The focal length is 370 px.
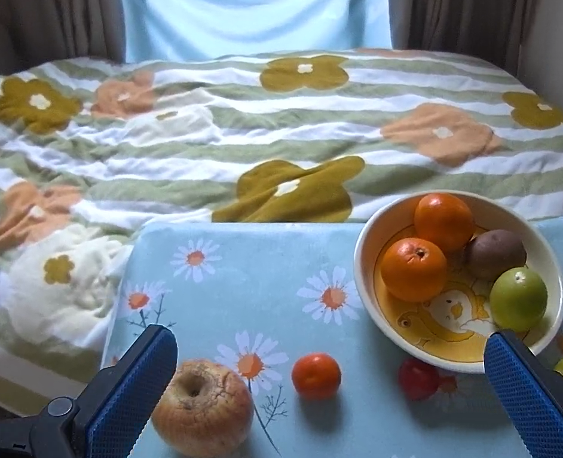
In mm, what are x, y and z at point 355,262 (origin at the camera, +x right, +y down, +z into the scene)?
(62, 28, 305)

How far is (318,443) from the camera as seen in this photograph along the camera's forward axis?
0.777 feet

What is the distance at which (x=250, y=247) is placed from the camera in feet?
1.232

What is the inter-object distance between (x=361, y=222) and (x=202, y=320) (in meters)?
0.380

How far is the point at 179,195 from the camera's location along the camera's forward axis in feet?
2.410

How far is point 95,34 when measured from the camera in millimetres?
1220

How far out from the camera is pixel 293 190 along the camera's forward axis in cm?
67.4

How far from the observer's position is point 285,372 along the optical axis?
28.1cm

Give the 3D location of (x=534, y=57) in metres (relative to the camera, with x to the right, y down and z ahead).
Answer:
(0.963, -0.683, 1.073)

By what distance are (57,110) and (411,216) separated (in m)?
1.092

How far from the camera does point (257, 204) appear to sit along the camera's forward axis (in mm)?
685

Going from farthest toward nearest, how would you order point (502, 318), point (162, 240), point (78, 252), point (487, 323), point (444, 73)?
point (444, 73)
point (78, 252)
point (162, 240)
point (487, 323)
point (502, 318)

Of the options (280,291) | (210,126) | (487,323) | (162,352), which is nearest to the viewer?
(162,352)

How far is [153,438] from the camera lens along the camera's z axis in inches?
9.71

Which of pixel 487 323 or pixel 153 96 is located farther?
pixel 153 96

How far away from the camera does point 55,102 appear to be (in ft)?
3.201

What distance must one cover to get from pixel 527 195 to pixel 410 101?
423 millimetres

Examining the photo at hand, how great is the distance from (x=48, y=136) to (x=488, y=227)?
1.089 meters

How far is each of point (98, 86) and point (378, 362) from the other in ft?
4.117

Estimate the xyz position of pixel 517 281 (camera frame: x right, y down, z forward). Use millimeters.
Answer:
(187, 44, 249)

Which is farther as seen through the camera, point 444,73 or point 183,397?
point 444,73

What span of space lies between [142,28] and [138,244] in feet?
4.455

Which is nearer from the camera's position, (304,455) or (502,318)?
(304,455)
